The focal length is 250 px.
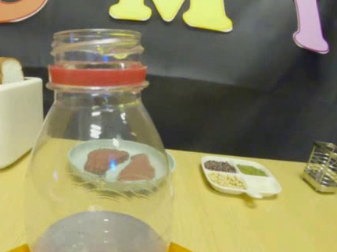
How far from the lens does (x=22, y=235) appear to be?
22.5 centimetres

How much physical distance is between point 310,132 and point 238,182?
1.660 feet

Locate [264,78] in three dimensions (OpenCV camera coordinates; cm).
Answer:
(29.6, -15.9, 70.3)

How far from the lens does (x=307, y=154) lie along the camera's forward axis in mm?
798

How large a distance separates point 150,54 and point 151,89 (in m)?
0.110

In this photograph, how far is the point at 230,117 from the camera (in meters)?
0.714

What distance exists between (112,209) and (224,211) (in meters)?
0.322

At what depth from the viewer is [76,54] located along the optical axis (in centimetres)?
7.9

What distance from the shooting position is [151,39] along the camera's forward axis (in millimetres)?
635

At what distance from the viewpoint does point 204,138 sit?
0.717 m

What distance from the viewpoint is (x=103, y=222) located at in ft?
0.265

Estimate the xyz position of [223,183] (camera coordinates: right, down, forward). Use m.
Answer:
(0.102, 0.113, 0.428)

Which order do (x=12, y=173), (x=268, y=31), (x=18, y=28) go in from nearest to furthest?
(x=12, y=173), (x=18, y=28), (x=268, y=31)

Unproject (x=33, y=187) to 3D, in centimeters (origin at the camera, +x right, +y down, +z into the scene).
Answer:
(-4.9, 2.7, 8.1)

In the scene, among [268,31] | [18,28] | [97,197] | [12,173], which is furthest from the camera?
[268,31]

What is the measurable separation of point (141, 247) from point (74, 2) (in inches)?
27.54

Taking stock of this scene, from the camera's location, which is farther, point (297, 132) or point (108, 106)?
point (297, 132)

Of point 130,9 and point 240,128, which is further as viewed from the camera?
point 240,128

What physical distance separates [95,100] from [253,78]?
2.267 feet

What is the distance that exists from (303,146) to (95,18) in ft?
2.602

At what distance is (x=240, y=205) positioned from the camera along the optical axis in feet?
1.262

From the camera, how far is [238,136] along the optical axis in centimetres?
73.4

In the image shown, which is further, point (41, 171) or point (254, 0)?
point (254, 0)
